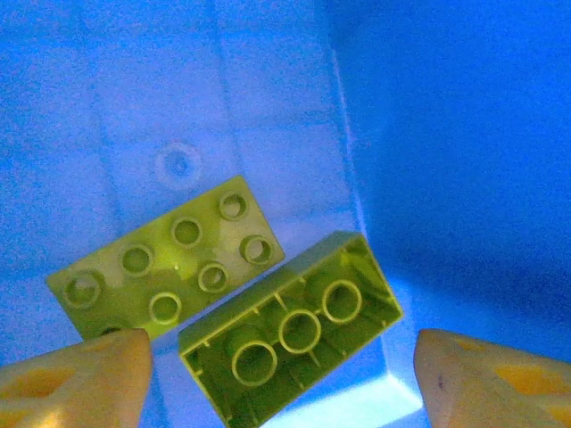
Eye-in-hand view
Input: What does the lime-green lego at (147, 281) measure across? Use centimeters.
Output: 3.5
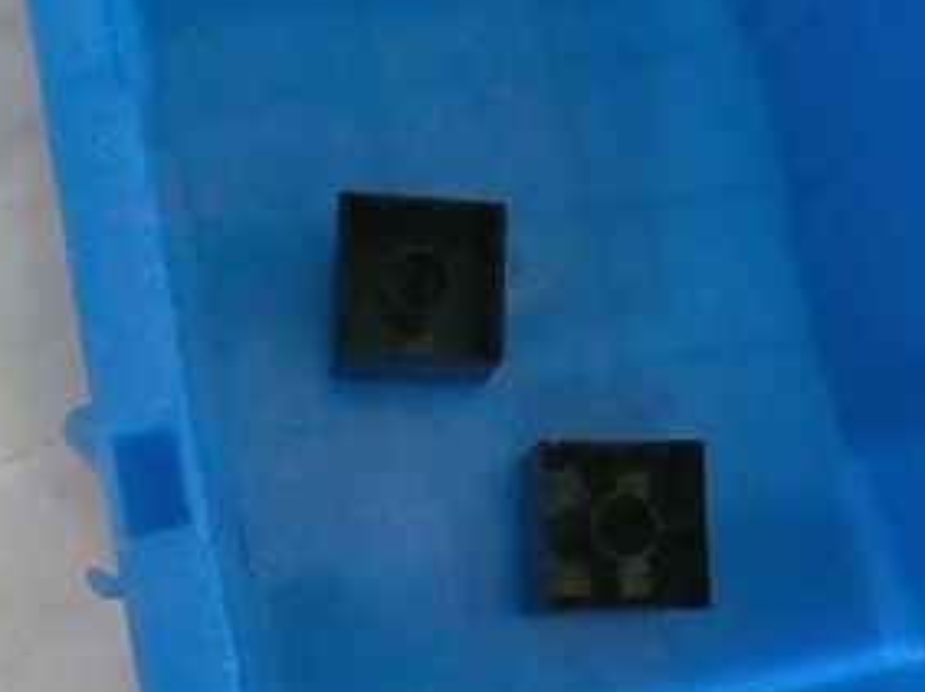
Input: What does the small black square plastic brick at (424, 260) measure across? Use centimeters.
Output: 3.2
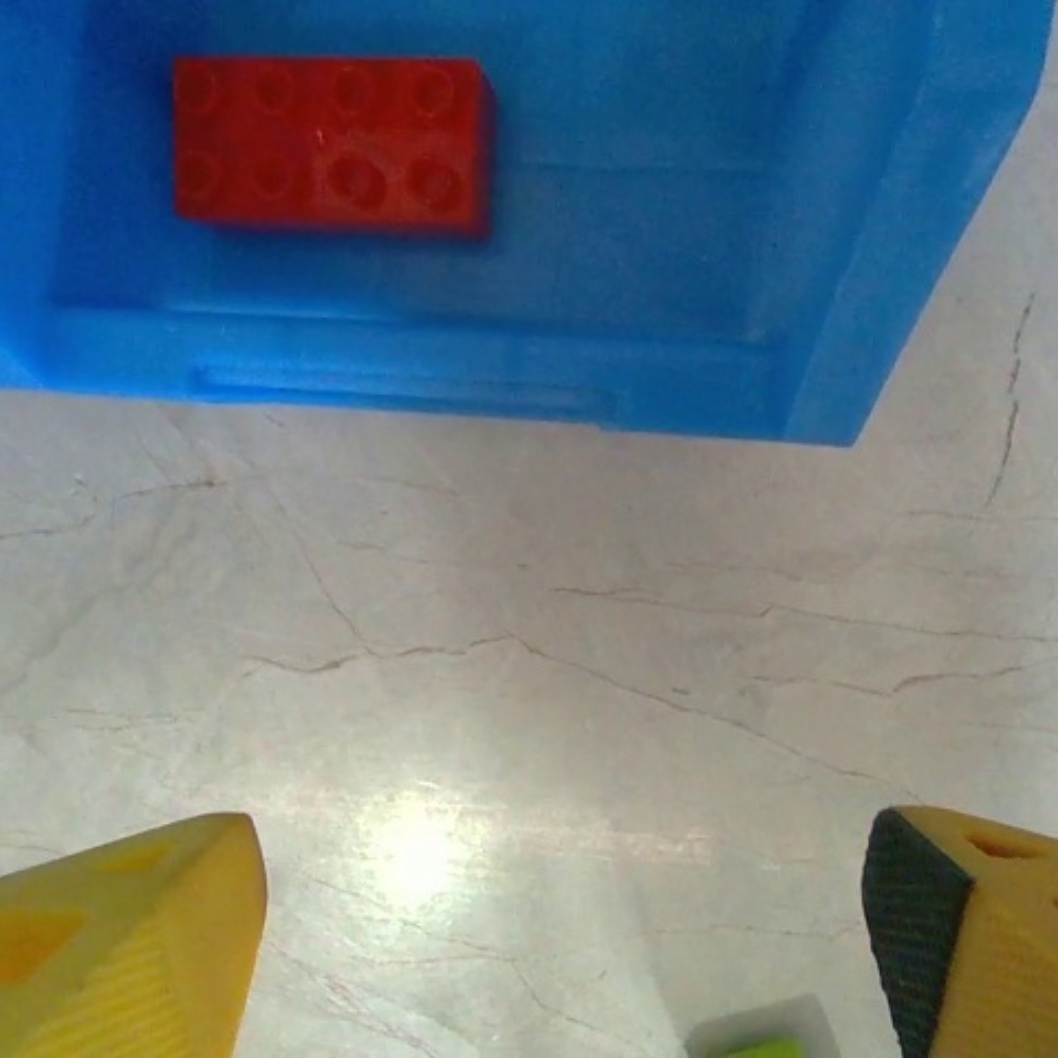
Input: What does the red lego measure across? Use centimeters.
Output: 3.3
